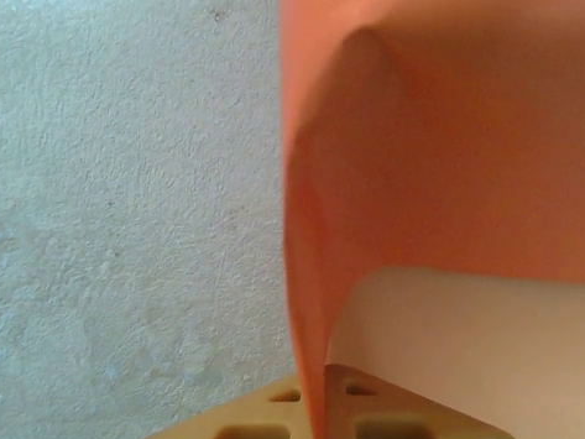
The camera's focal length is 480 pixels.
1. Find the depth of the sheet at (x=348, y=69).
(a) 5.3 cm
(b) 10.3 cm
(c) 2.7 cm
b
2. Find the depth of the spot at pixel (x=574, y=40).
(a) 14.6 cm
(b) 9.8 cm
b
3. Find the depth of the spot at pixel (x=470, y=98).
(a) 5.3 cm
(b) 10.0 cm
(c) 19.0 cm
b
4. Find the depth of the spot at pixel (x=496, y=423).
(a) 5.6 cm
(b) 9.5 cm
b
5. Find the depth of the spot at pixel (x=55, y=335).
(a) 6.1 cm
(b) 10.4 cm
b
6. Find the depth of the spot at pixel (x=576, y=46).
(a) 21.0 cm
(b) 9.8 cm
b
